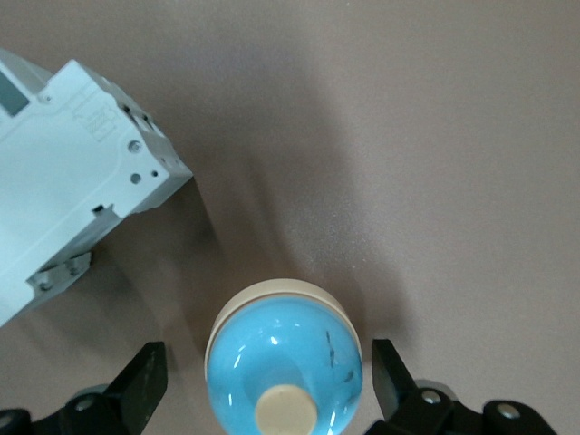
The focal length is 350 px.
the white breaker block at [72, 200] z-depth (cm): 10.4
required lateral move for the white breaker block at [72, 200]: left
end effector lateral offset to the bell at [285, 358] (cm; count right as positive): 0.8
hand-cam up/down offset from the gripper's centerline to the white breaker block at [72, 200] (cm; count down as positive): -7.2
